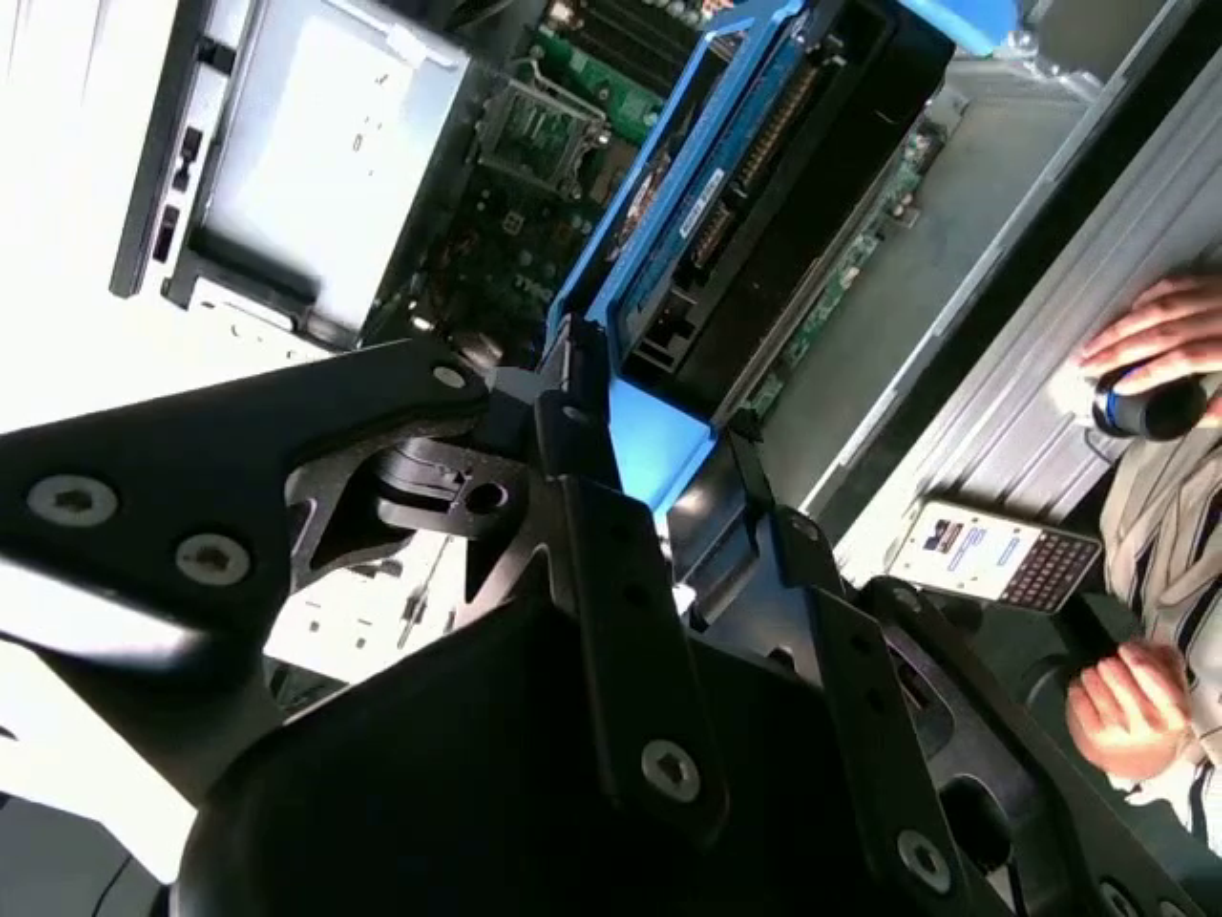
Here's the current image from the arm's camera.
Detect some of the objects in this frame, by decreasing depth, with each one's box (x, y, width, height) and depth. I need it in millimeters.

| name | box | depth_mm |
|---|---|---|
| green circuit board | [433, 170, 168, 162] | 466 |
| green circuit board | [741, 124, 200, 294] | 460 |
| green circuit board | [531, 27, 133, 118] | 437 |

